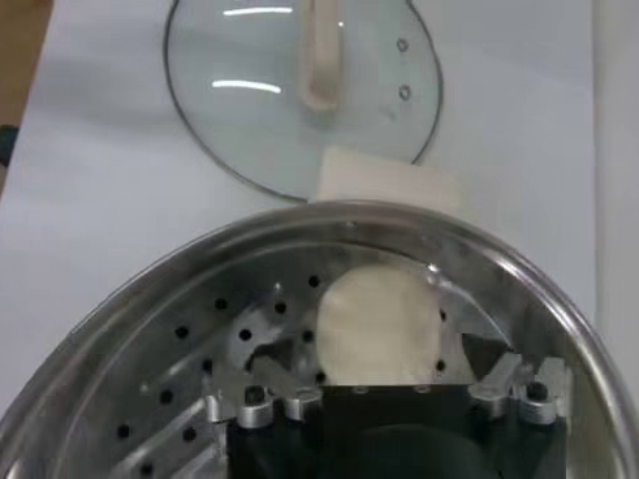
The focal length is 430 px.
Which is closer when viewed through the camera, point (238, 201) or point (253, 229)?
point (253, 229)

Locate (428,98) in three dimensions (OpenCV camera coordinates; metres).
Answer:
(0.121, -0.156, 0.465)

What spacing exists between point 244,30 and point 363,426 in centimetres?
41.8

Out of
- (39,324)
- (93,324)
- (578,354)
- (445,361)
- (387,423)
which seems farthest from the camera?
(39,324)

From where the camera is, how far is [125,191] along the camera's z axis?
1.297 feet

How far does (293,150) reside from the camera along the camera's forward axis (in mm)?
429

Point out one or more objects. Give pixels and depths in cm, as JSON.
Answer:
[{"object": "tray", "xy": [177, 376], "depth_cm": 24.8}]

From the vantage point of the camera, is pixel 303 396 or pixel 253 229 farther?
pixel 253 229

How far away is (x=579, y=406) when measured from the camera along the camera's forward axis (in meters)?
0.221

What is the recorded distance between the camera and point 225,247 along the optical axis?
0.235 m

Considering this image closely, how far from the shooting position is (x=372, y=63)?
0.462 metres

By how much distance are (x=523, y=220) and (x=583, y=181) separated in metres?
0.104

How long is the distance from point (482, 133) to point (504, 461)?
16.50 inches

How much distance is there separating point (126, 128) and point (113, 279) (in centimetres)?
13.7

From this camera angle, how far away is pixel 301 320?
0.264 meters

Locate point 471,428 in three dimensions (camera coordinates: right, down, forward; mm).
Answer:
(51, 64, 138)

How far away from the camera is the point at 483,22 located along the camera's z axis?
0.502m

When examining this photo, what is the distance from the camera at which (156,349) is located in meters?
0.236
